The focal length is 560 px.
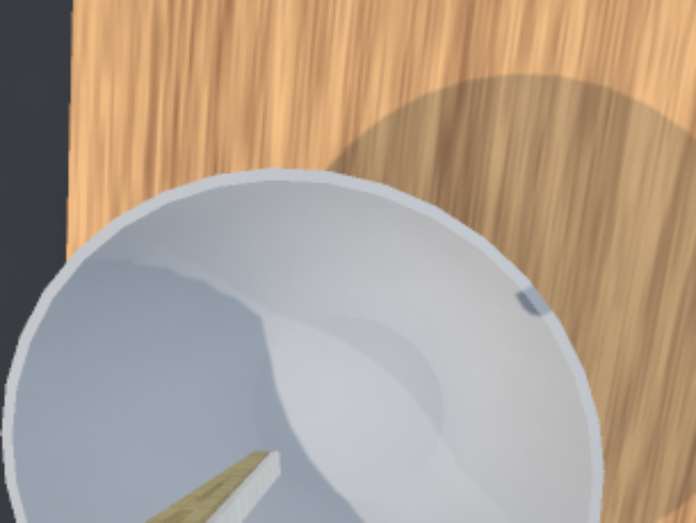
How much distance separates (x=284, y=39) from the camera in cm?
20.0

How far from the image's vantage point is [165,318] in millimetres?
199

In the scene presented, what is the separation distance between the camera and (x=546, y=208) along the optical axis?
181mm

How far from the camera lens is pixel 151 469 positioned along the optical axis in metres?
0.21

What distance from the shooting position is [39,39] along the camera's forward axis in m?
0.49

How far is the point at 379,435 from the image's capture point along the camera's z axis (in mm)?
203

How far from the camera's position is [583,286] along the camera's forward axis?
7.10 inches

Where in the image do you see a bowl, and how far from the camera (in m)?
(363, 414), 0.204 m

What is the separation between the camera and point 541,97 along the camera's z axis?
0.18 m
